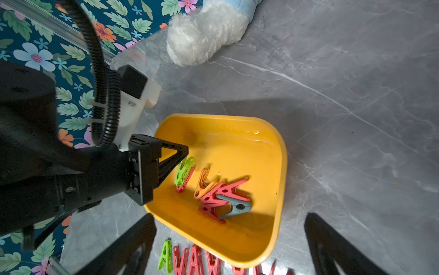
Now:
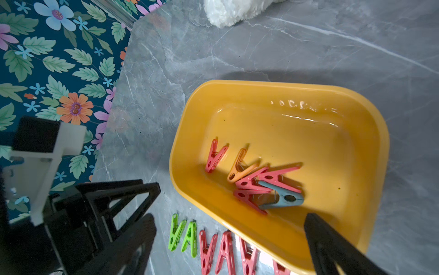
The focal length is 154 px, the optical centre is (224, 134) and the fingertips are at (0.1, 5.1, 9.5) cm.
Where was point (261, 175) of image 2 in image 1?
[219, 189]
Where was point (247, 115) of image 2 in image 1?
[208, 139]
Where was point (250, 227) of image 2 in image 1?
[210, 237]
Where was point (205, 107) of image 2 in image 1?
[172, 135]
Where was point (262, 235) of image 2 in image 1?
[220, 242]
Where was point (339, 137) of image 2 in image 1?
[271, 152]
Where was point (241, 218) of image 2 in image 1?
[203, 230]
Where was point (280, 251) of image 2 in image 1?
[233, 254]
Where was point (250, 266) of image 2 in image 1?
[215, 271]
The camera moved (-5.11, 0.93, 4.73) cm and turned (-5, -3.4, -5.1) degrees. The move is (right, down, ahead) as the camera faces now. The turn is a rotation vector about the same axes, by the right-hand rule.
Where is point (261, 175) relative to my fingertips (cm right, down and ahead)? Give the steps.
Match in image 1: (219, 189)
Lens distortion: small
Without the rotation = (219, 189) rotated by (5, 3.4, 5.1) degrees = (224, 174)
Disparity in x = 224 - 261 = -37 px
Pixels from centre = 224 - 224 = 0 px
Depth = (focal length × move right - pixels from centre × move ahead) / disparity = (154 × (-5.11) - 0 × 4.73) / (-37) = (-786.94 - 0) / (-37) = -786.94 / (-37) = 21.3 cm
Right of the camera ≈ 5.1 cm
Down from the camera ≈ 5.3 cm
From the fingertips = (right, down, depth) - fingertips = (5.1, 5.3, 21.3) - (0.1, 5.1, 9.5) = (5.0, 0.2, 11.8) cm
Would the fingertips close on that exact spot? no
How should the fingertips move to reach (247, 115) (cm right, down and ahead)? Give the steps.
Match in image 1: (208, 139)
Lens distortion: small
Without the rotation = (208, 139) rotated by (5, 3.4, 5.1) degrees = (217, 125)
Disparity in x = 217 - 247 = -30 px
Pixels from centre = 217 - 224 = -7 px
Depth = (focal length × move right - pixels from centre × move ahead) / disparity = (154 × (-5.11) - (-7) × 4.73) / (-30) = (-786.94 - (-33.11)) / (-30) = -753.83 / (-30) = 25.1 cm
Right of the camera ≈ 3.8 cm
Down from the camera ≈ -2.9 cm
From the fingertips = (right, down, depth) - fingertips = (3.8, -2.9, 25.1) - (0.1, 5.1, 9.5) = (3.7, -8.0, 15.6) cm
Would the fingertips close on that exact spot? no
